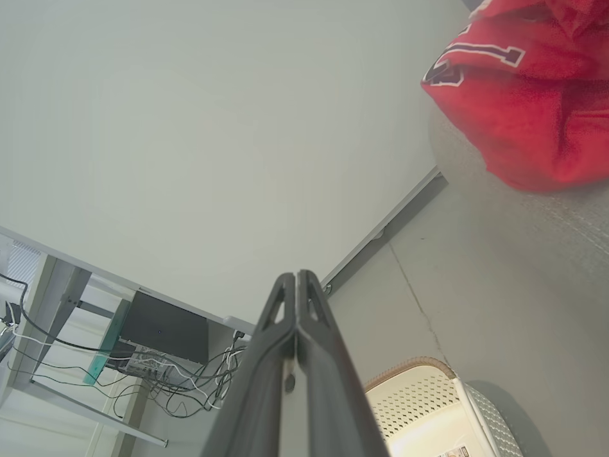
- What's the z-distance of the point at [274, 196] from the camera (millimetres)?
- ~778 millimetres.
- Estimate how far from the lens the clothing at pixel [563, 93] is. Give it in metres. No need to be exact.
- ~0.21 metres.
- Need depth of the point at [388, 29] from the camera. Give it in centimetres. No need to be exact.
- ~63 centimetres.
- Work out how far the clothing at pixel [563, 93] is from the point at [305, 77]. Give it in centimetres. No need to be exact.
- ~52 centimetres.
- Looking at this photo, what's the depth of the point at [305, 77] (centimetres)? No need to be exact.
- ~65 centimetres.
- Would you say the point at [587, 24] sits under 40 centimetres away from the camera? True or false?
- True.
